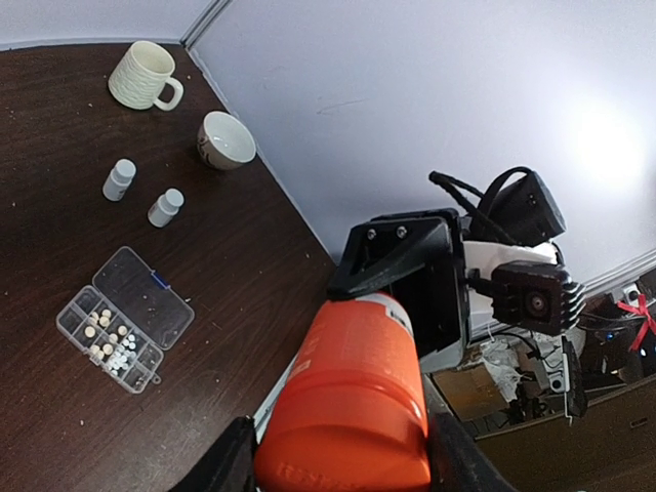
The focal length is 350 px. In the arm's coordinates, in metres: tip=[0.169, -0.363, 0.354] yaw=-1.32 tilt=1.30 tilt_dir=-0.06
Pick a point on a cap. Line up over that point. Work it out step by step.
Cap: at (343, 450)
Spot straight below the gripper: (341, 435)
Gap right in the image: about -0.012 m
Gap up in the image: about -0.007 m
Image right, in the arm's axes = (cos(yaw), sin(yaw)) = (cos(-1.32), sin(-1.32)) = (0.248, -0.969)
Image up, in the arm's axes = (-sin(yaw), cos(yaw)) = (0.969, 0.248)
Move = gap right * image right + gap up * image up = -0.012 * (0.248, -0.969) + (-0.007) * (0.969, 0.248) = (-0.010, 0.010) m
Target = tip + move = (0.169, -0.363) + (-0.010, 0.010) = (0.159, -0.353) m
Length of the move = sqrt((-0.010)^2 + 0.010^2) = 0.014 m
Lined up before the move (within 0.02 m)? 0.014 < 0.02, so yes
